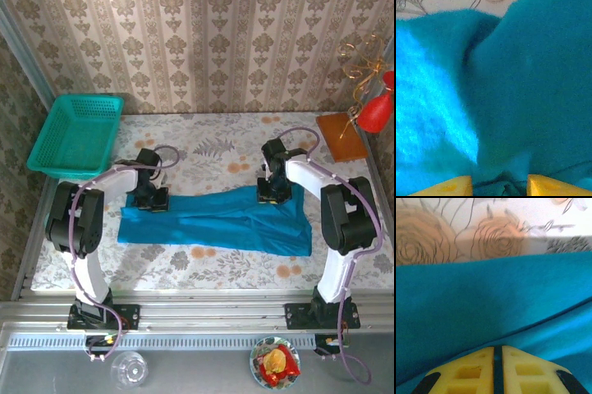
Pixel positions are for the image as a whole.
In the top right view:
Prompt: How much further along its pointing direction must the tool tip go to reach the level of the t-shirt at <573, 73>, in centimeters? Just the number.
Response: 1.9

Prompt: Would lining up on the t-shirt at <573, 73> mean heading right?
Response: Yes.

